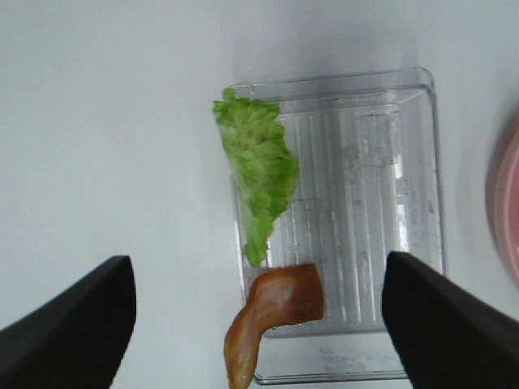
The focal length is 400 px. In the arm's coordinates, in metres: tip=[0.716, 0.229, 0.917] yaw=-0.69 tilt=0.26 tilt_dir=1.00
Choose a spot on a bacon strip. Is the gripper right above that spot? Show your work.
Bacon strip: pixel (285, 296)
Going straight down, the gripper lands at: (260, 215)
Error right in the image ≈ 0.021 m
Error up in the image ≈ -0.077 m
Image right, in the arm's axes = (cos(yaw), sin(yaw)) = (cos(-0.69), sin(-0.69)) = (0.771, -0.637)
Image up, in the arm's axes = (-sin(yaw), cos(yaw)) = (0.637, 0.771)
Move = error right × image right + error up × image up = 0.021 × (0.771, -0.637) + (-0.077) × (0.637, 0.771) = (-0.033, -0.073) m
Goal = tip + move = (0.716, 0.229) + (-0.033, -0.073) = (0.683, 0.156) m
Distance to move = √((-0.033)² + (-0.073)²) = 0.080 m
Lined up (within 0.02 m)? 0.080 ≥ 0.02, so no
